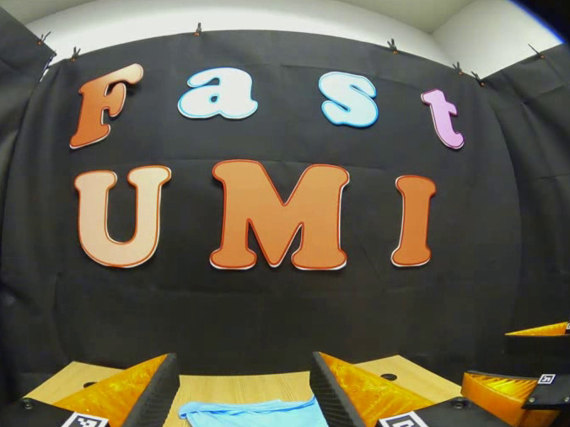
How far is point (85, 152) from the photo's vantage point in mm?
663

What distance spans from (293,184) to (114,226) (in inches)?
20.68

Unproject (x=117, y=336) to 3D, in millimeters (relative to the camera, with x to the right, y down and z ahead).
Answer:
(-479, 401, 595)

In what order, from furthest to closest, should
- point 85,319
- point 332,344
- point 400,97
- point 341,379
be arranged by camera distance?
point 400,97 → point 332,344 → point 85,319 → point 341,379

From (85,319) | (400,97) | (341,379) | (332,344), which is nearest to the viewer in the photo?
(341,379)

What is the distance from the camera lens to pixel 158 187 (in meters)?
0.671

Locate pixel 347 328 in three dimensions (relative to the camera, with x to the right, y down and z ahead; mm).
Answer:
(211, 401, 767)

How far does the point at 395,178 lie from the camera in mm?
817

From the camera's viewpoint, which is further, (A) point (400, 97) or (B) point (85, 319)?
(A) point (400, 97)

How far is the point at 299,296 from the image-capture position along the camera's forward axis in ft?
2.403

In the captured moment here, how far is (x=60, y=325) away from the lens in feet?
1.797

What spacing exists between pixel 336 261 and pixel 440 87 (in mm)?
998

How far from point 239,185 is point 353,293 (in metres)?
0.494

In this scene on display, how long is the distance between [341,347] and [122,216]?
2.662 ft

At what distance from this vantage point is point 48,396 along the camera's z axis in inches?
11.51

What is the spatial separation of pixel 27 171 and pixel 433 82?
5.371 feet

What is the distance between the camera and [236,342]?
2.231 ft

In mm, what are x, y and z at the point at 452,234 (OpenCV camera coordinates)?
(620, 66, 854)

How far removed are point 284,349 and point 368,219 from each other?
20.13 inches

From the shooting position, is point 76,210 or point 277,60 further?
point 277,60

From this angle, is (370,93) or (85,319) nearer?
(85,319)

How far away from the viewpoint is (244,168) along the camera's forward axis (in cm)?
71.8

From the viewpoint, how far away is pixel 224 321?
26.60 inches
